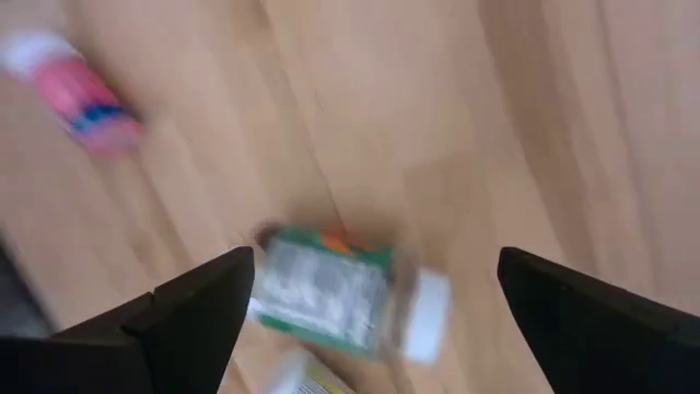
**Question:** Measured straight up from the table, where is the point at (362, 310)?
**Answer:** Its height is 2.5in.

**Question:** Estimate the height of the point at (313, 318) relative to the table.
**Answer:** It's 2.7in up.

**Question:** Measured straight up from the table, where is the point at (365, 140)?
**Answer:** It's 0.0in up.

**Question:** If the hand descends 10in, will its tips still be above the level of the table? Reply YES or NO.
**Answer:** NO

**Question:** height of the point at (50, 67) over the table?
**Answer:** It's 1.3in up.

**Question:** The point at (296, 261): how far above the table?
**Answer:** It's 2.3in up.

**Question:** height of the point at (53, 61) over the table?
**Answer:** It's 1.2in up.

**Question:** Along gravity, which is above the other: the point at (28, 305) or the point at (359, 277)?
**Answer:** The point at (359, 277) is higher.

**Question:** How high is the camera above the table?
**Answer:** It's 8.3in up.

